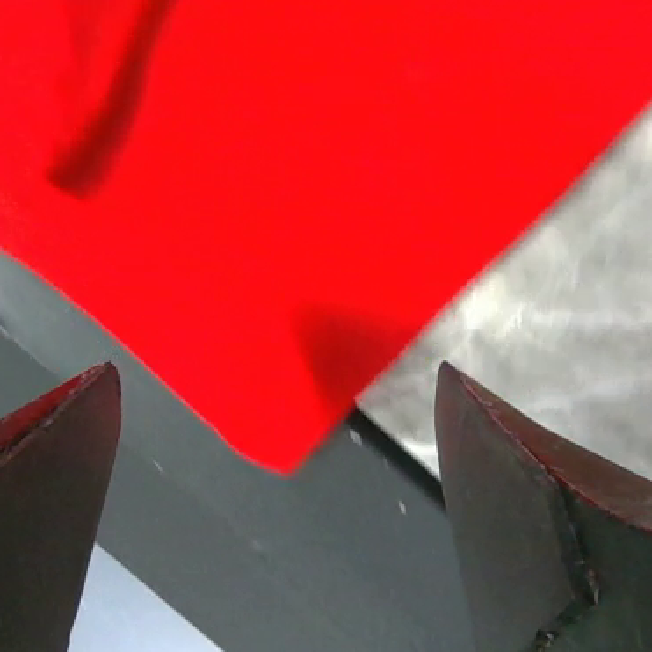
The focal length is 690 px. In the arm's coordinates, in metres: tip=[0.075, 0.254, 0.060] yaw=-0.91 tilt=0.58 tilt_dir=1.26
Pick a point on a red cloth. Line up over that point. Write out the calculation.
Red cloth: pixel (364, 72)
Going straight down, the gripper lands at: (337, 304)
Error right in the picture ≈ 0.005 m
Error up in the picture ≈ 0.061 m
Picture right, in the arm's axes = (cos(yaw), sin(yaw)) = (cos(-0.91), sin(-0.91)) = (0.614, -0.790)
Picture up, in the arm's axes = (-sin(yaw), cos(yaw)) = (0.790, 0.614)
Move = error right × picture right + error up × picture up = 0.005 × (0.614, -0.790) + 0.061 × (0.790, 0.614) = (0.051, 0.034) m
Goal = tip + move = (0.075, 0.254) + (0.051, 0.034) = (0.126, 0.288) m
Length of the move = √(0.051² + 0.034²) = 0.061 m
Lined up already (within 0.02 m)? 0.061 ≥ 0.02, so no
